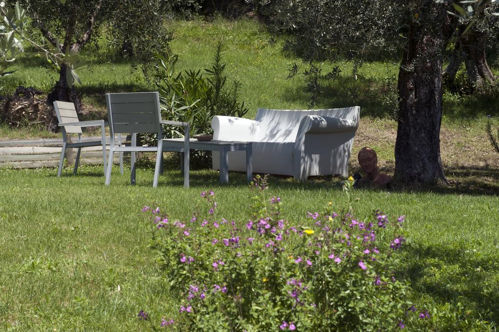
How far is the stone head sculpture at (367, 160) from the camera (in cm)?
1515.6
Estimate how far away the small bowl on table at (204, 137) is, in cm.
1635.9
